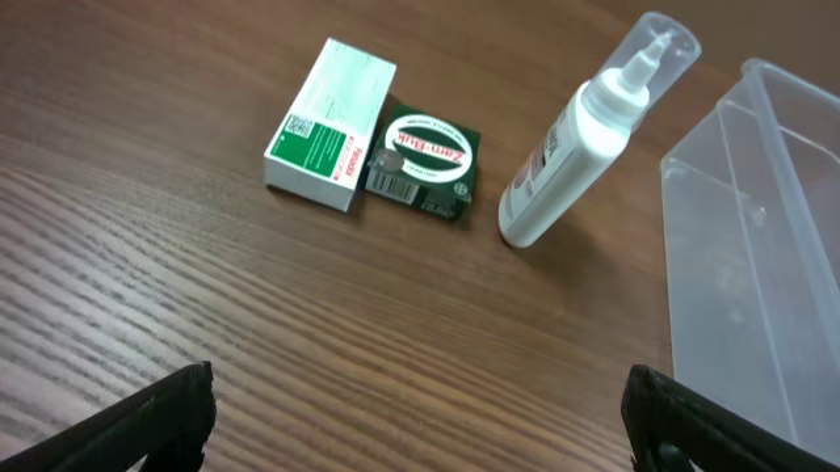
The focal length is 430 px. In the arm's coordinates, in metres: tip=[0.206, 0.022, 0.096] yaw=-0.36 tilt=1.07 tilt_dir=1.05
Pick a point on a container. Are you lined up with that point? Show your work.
Container: pixel (751, 169)
Going straight down, the gripper lands at: (340, 449)
Offset right in the image ~ 0.220 m
Offset up in the image ~ 0.154 m
Image right, in the arm's axes = (cos(yaw), sin(yaw)) = (cos(-0.36), sin(-0.36)) = (0.936, -0.352)
Image up, in the arm's axes = (-sin(yaw), cos(yaw)) = (0.352, 0.936)
Move = offset right * image right + offset up * image up = 0.220 * (0.936, -0.352) + 0.154 * (0.352, 0.936) = (0.260, 0.067) m
New position = tip + move = (0.206, 0.022) + (0.260, 0.067) = (0.466, 0.089) m
Length of the move = sqrt(0.260**2 + 0.067**2) = 0.268 m
Lined up (within 0.02 m)? 0.268 >= 0.02, so no
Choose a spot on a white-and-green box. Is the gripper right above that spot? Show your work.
White-and-green box: pixel (316, 151)
Going straight down, the gripper lands at: (340, 449)
Offset right in the image ~ -0.034 m
Offset up in the image ~ 0.144 m
Image right, in the arm's axes = (cos(yaw), sin(yaw)) = (cos(-0.36), sin(-0.36)) = (0.936, -0.352)
Image up, in the arm's axes = (-sin(yaw), cos(yaw)) = (0.352, 0.936)
Move = offset right * image right + offset up * image up = -0.034 * (0.936, -0.352) + 0.144 * (0.352, 0.936) = (0.019, 0.147) m
New position = tip + move = (0.206, 0.022) + (0.019, 0.147) = (0.225, 0.169) m
Length of the move = sqrt(0.019**2 + 0.147**2) = 0.148 m
Lined up (within 0.02 m)? 0.148 >= 0.02, so no
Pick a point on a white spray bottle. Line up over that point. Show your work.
White spray bottle: pixel (591, 131)
Going straight down, the gripper lands at: (340, 449)
Offset right in the image ~ 0.089 m
Offset up in the image ~ 0.130 m
Image right, in the arm's axes = (cos(yaw), sin(yaw)) = (cos(-0.36), sin(-0.36)) = (0.936, -0.352)
Image up, in the arm's axes = (-sin(yaw), cos(yaw)) = (0.352, 0.936)
Move = offset right * image right + offset up * image up = 0.089 * (0.936, -0.352) + 0.130 * (0.352, 0.936) = (0.129, 0.090) m
New position = tip + move = (0.206, 0.022) + (0.129, 0.090) = (0.335, 0.112) m
Length of the move = sqrt(0.129**2 + 0.090**2) = 0.157 m
Lined up before moving (within 0.02 m)? 0.157 >= 0.02, so no
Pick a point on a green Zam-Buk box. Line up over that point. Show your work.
Green Zam-Buk box: pixel (421, 176)
Going straight down, the gripper lands at: (340, 449)
Offset right in the image ~ 0.027 m
Offset up in the image ~ 0.144 m
Image right, in the arm's axes = (cos(yaw), sin(yaw)) = (cos(-0.36), sin(-0.36)) = (0.936, -0.352)
Image up, in the arm's axes = (-sin(yaw), cos(yaw)) = (0.352, 0.936)
Move = offset right * image right + offset up * image up = 0.027 * (0.936, -0.352) + 0.144 * (0.352, 0.936) = (0.076, 0.125) m
New position = tip + move = (0.206, 0.022) + (0.076, 0.125) = (0.282, 0.147) m
Length of the move = sqrt(0.076**2 + 0.125**2) = 0.146 m
Lined up before moving (within 0.02 m)? 0.146 >= 0.02, so no
